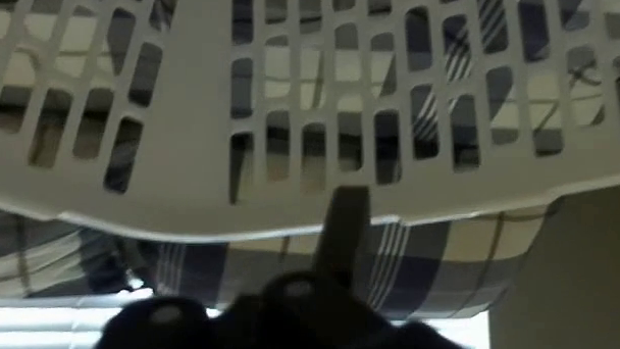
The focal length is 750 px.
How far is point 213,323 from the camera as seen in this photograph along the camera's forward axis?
118mm

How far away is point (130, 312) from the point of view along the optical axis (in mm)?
115

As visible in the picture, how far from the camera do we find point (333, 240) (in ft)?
0.443

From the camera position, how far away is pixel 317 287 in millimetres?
118
